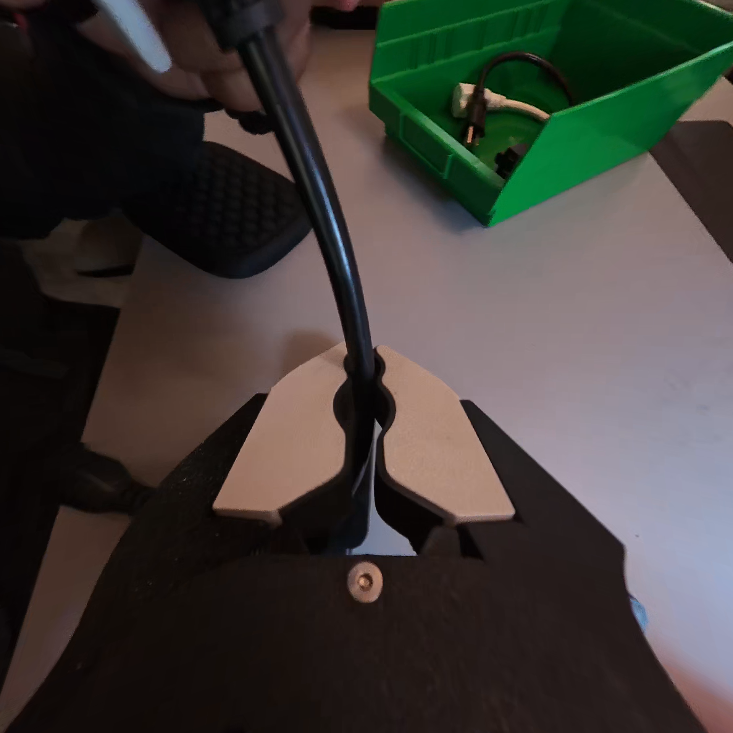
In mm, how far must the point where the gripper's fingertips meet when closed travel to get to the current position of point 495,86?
463

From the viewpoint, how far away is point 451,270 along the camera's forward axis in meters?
0.283

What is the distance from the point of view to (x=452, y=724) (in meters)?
0.037

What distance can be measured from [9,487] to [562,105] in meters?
0.654

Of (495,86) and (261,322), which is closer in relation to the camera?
(261,322)

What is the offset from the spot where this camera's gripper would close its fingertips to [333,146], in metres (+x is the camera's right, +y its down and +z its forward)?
(-0.038, -0.249, 0.215)

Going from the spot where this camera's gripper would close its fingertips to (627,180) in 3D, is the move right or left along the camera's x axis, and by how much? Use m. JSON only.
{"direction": "right", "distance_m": 0.292}

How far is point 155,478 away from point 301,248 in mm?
220

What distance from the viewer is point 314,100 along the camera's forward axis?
1.307 ft

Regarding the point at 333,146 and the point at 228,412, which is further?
the point at 333,146

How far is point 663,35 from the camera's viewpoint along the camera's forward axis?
323 mm

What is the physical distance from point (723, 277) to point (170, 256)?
0.512m

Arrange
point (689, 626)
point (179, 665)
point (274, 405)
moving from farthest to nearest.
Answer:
point (689, 626)
point (274, 405)
point (179, 665)

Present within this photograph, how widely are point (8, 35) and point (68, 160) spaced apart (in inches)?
2.95

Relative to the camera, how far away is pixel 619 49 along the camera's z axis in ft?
1.165

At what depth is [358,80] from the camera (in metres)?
0.422

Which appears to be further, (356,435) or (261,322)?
(261,322)

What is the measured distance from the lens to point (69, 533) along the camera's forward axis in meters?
0.187

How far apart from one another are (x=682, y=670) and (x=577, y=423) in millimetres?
136

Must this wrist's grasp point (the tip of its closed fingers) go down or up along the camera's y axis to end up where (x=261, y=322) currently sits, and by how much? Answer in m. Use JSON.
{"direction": "up", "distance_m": 0.028}

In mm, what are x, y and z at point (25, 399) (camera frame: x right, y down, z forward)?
(-216, 21, 194)

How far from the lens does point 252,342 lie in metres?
0.247

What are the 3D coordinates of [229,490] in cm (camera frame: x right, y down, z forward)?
(-3.0, 2.7, 6.8)

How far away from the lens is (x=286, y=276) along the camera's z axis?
27.5cm

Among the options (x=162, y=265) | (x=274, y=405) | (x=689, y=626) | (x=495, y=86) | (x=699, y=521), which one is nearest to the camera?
(x=274, y=405)

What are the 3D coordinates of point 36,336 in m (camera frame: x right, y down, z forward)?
(-0.233, -0.021, 0.217)

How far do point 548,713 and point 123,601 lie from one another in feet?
0.209
